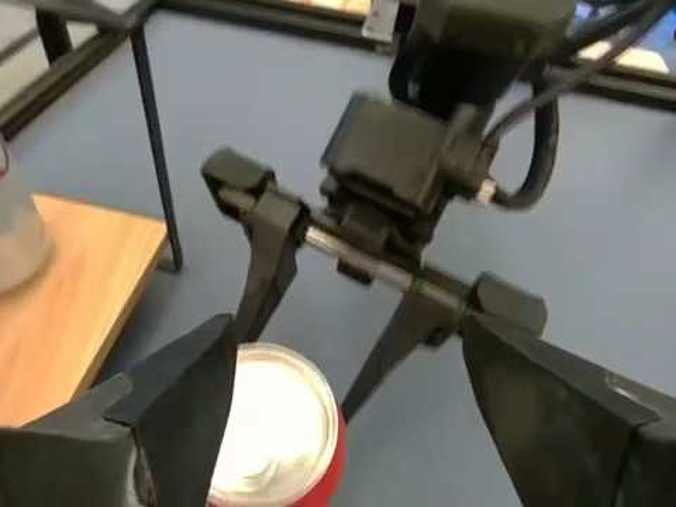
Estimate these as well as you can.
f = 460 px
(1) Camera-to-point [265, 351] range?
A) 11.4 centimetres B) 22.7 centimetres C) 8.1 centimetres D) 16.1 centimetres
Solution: D)
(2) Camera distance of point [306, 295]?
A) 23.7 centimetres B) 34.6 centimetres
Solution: B)
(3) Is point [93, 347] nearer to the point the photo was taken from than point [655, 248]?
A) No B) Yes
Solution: B)
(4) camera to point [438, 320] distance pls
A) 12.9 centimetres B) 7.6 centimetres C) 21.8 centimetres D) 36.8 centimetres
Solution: C)
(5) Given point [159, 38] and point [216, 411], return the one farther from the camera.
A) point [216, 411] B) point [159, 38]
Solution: B)
